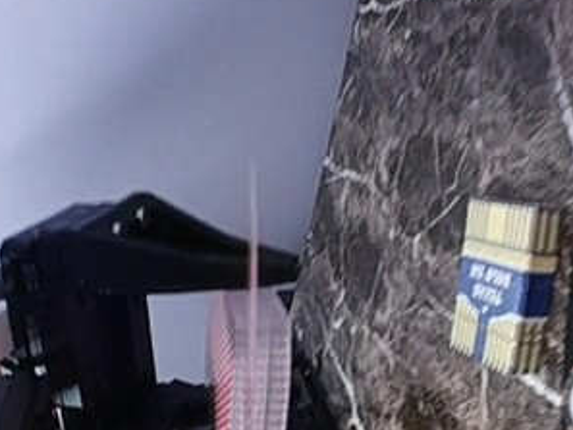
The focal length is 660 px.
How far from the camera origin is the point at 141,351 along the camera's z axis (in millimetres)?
276

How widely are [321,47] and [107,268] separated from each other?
51.4cm

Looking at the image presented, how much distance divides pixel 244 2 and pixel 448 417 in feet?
1.459

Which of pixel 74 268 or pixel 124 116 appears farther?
pixel 124 116

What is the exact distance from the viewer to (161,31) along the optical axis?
0.639 metres

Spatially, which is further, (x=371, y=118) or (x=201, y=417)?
(x=371, y=118)

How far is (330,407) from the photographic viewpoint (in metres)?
0.611

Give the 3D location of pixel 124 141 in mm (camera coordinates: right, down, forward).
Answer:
(-169, -76, 673)

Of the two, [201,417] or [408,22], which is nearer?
[201,417]

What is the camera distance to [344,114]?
0.641 metres

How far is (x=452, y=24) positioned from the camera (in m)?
0.449

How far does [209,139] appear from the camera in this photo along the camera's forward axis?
69.4cm

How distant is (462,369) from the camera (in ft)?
1.334

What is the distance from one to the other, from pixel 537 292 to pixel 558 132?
87mm

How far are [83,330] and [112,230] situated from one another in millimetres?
38

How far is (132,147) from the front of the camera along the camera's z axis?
0.678 metres

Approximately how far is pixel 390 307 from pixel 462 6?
23.6 centimetres

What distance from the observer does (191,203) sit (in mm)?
717

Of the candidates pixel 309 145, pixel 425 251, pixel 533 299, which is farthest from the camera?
pixel 309 145

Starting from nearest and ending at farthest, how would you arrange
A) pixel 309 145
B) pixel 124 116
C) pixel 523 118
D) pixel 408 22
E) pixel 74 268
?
1. pixel 74 268
2. pixel 523 118
3. pixel 408 22
4. pixel 124 116
5. pixel 309 145

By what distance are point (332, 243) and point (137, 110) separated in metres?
0.241

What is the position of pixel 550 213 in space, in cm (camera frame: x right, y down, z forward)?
(13.7, 0.0, 32.6)

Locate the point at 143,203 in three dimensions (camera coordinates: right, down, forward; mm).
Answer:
(-56, -4, 256)
